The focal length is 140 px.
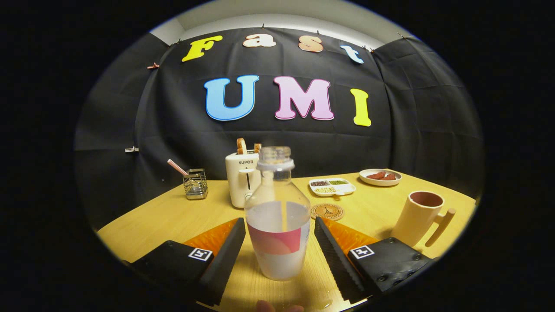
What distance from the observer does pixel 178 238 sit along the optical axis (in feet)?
0.63

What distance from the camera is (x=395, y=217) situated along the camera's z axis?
227mm

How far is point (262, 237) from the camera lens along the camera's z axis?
4.26 inches

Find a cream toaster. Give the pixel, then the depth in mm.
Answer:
[240, 177], 326 mm

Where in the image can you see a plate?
[380, 177]

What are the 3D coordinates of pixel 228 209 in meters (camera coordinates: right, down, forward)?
(-0.144, 0.150, 0.353)

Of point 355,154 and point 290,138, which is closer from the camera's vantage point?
point 290,138

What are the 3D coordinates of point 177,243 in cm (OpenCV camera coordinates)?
(-7.7, 7.0, 6.5)

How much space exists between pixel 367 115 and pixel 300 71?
536 mm

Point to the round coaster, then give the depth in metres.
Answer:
(327, 212), 0.306 metres

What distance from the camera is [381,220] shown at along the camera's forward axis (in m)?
0.23

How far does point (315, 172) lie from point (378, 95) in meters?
0.86

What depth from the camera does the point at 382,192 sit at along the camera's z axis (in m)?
0.38

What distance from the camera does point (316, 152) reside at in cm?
73.9

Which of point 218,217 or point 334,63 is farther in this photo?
point 334,63

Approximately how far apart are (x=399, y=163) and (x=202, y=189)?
4.062 ft

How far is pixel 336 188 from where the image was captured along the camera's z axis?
1.427 feet

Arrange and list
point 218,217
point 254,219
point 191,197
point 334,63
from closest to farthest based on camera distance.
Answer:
point 254,219
point 218,217
point 191,197
point 334,63

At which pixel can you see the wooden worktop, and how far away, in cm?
(173, 221), 25.3 cm

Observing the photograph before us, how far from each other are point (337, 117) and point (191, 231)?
870 millimetres

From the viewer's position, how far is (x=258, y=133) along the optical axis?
677 mm

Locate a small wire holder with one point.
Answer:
(195, 183)

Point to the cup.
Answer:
(418, 217)
